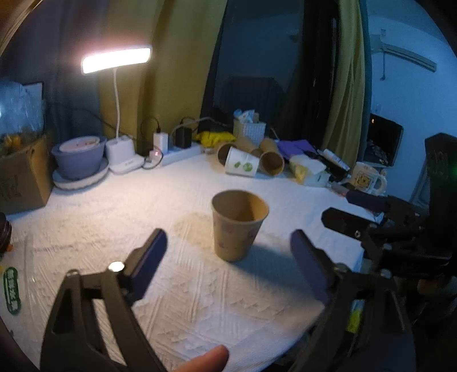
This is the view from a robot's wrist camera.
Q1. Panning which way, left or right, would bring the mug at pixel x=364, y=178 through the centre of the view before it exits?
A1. Right.

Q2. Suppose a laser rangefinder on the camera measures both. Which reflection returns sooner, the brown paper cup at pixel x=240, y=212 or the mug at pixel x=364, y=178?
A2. The brown paper cup.

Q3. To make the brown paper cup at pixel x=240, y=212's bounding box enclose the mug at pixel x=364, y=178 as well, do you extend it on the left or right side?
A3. Right.

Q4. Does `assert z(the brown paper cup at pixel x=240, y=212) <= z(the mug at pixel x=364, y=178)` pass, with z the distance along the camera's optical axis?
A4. Yes.

